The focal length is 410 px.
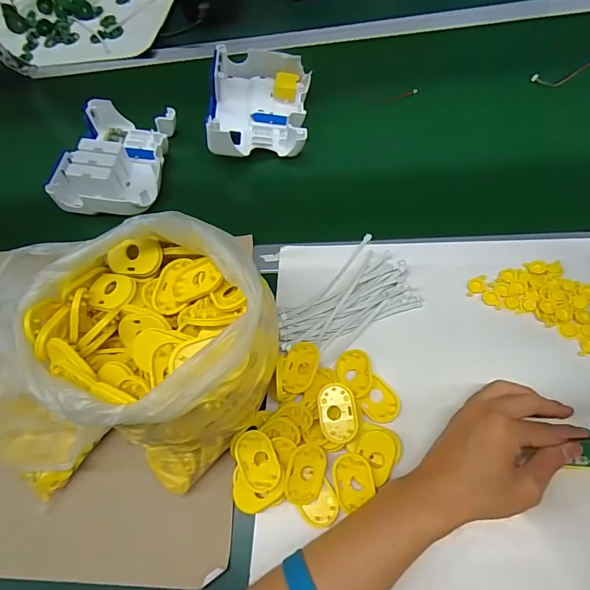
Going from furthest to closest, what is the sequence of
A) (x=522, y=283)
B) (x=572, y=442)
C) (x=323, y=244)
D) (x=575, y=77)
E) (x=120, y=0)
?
(x=120, y=0)
(x=575, y=77)
(x=323, y=244)
(x=522, y=283)
(x=572, y=442)

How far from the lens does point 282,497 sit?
38.3 cm

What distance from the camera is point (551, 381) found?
0.40 m

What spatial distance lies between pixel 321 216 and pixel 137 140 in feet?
1.02

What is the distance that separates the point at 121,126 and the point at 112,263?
0.37 meters

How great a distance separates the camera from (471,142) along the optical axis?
633 mm

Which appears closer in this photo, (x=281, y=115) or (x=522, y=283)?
(x=522, y=283)

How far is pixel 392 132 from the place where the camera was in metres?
0.64

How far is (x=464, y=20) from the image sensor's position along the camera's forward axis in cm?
68.2

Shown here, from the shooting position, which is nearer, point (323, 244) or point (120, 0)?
point (323, 244)

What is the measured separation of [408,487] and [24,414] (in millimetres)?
380

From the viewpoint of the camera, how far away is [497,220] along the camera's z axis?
0.65 meters

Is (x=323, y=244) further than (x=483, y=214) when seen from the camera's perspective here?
No

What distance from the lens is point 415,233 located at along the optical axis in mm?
673

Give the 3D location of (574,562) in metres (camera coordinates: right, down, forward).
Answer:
(0.234, 0.225, 0.342)

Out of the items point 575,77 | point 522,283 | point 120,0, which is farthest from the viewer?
point 120,0

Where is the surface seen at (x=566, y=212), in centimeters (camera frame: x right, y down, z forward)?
(40.9, -12.4, 61.4)

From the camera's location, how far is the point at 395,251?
0.48 metres

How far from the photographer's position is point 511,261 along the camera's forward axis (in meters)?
0.46

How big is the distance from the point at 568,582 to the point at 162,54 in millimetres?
938

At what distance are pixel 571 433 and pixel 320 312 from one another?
25.4cm

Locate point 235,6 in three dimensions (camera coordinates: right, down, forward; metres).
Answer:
(-0.114, -0.551, 0.778)

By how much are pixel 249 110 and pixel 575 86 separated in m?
0.47
